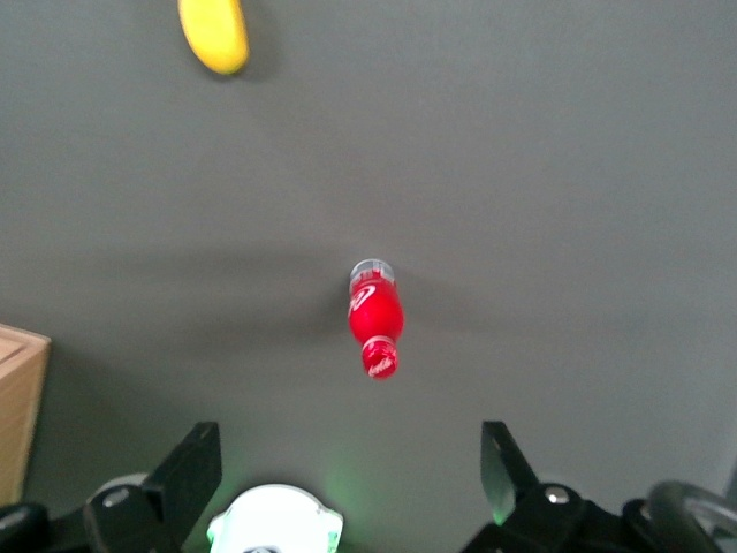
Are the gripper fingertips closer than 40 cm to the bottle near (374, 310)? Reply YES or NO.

YES.

